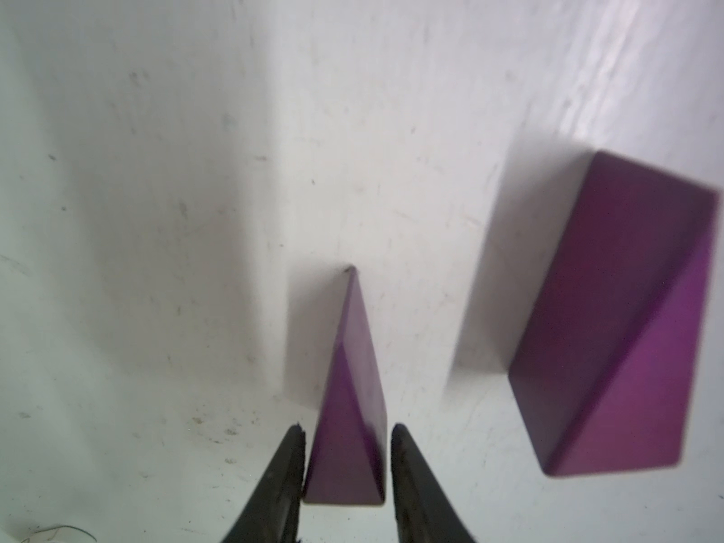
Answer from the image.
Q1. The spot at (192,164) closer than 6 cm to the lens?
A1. No.

